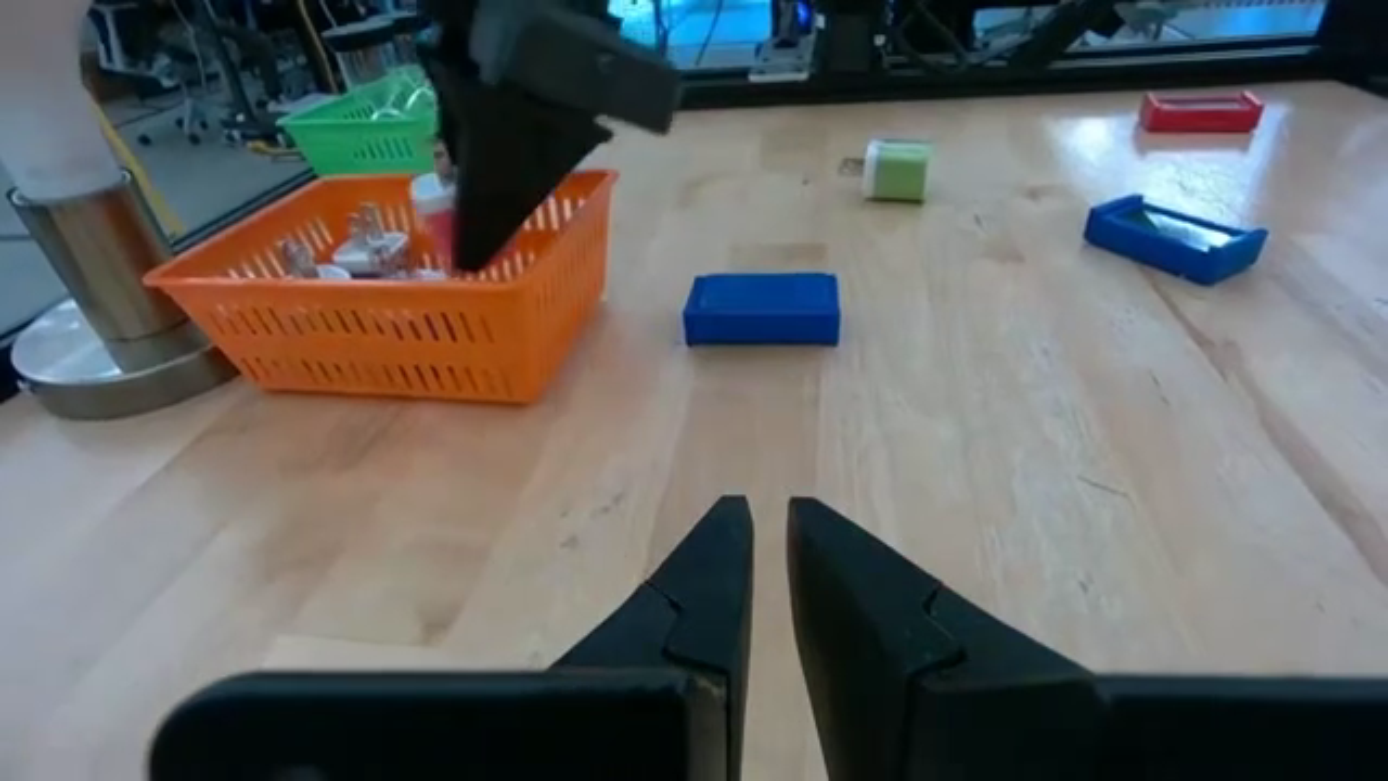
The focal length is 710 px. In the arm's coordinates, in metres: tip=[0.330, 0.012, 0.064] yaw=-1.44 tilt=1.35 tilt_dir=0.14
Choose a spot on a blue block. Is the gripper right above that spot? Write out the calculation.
Blue block: at (762, 309)
Where the gripper would land: (772, 768)
Gap right in the image: about 0.011 m
Gap up in the image: about 0.171 m
Image right, in the arm's axes = (cos(yaw), sin(yaw)) = (cos(-1.44), sin(-1.44)) = (0.130, -0.991)
Image up, in the arm's axes = (-sin(yaw), cos(yaw)) = (0.991, 0.130)
Move = gap right * image right + gap up * image up = 0.011 * (0.130, -0.991) + 0.171 * (0.991, 0.130) = (0.171, 0.011) m
Target = tip + move = (0.330, 0.012) + (0.171, 0.011) = (0.501, 0.023) m
Distance to move = sqrt(0.171^2 + 0.011^2) = 0.171 m
Lined up (within 0.02 m)? 0.171 >= 0.02, so no
